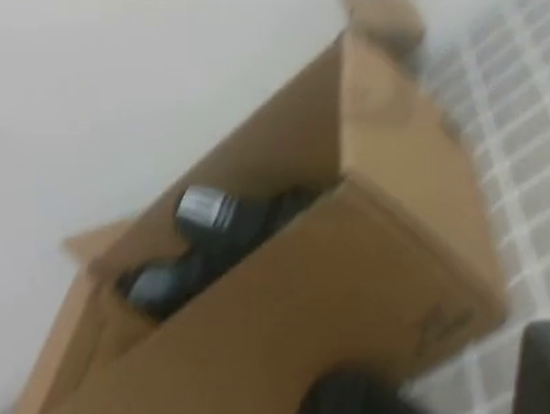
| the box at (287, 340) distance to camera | 449 millimeters. |
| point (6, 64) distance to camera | 780 millimeters. |
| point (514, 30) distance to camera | 702 millimeters. |
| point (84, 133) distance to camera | 822 millimeters. |
